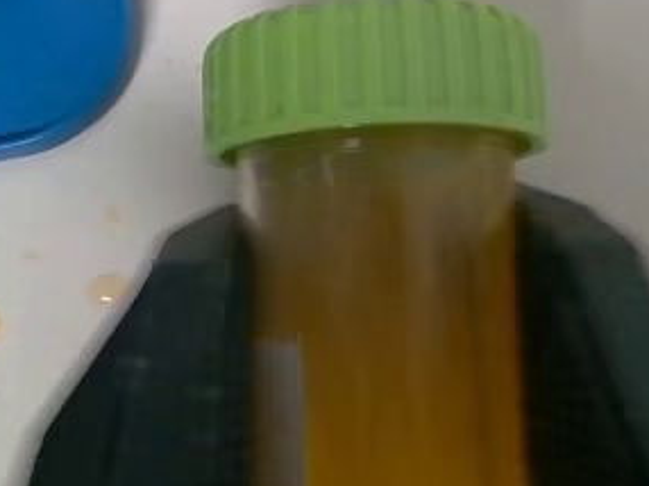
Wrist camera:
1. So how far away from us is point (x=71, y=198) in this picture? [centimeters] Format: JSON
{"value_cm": 11.7}
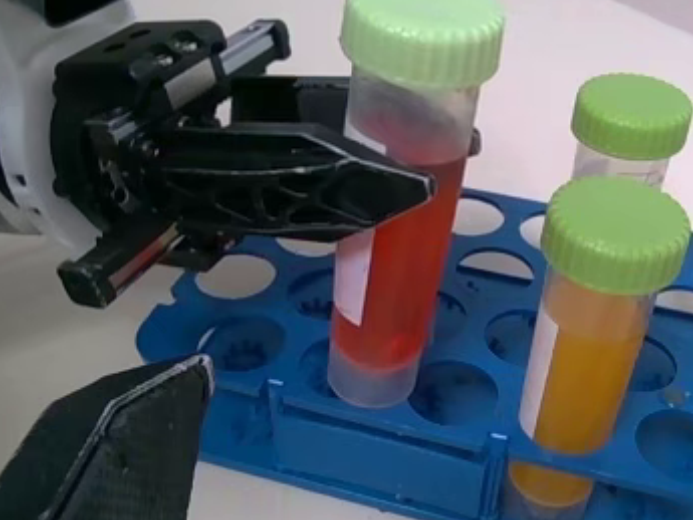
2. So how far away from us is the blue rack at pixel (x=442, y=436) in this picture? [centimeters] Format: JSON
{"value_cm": 23.6}
